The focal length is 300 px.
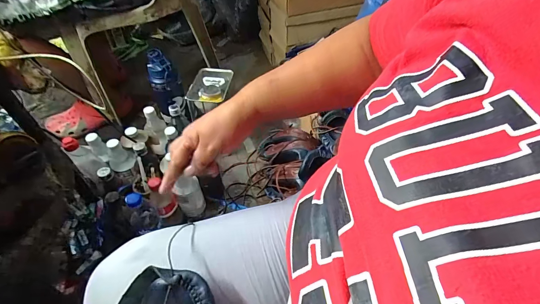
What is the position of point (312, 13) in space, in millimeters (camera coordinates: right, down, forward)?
(145, -470, 1007)

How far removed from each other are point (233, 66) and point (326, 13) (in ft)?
1.757

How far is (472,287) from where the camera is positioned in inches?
4.73

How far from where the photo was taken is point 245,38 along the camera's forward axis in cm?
142.3

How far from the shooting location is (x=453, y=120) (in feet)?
0.499

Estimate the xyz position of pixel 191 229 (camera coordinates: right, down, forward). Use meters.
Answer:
(-0.093, 0.092, 0.370)

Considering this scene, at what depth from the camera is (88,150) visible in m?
0.807

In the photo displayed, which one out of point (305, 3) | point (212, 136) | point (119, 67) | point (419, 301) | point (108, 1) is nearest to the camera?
point (419, 301)

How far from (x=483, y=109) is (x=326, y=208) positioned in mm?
126

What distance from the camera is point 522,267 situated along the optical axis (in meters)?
0.117

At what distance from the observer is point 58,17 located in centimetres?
79.5

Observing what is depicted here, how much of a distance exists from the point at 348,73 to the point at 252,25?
1.162 m

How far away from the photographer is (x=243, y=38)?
141.8 centimetres

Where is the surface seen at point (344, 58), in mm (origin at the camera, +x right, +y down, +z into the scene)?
(89, -110, 349)

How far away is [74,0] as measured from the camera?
0.751 meters

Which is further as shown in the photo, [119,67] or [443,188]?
[119,67]

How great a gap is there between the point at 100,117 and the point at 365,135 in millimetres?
1067

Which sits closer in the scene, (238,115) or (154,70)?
(238,115)

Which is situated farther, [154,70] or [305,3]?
[305,3]

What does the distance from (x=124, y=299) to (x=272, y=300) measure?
15.0 centimetres

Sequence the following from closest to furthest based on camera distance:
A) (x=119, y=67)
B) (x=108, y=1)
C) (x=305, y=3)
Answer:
(x=108, y=1) < (x=305, y=3) < (x=119, y=67)

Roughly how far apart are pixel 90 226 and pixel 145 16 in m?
0.580

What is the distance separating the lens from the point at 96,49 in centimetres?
124.0
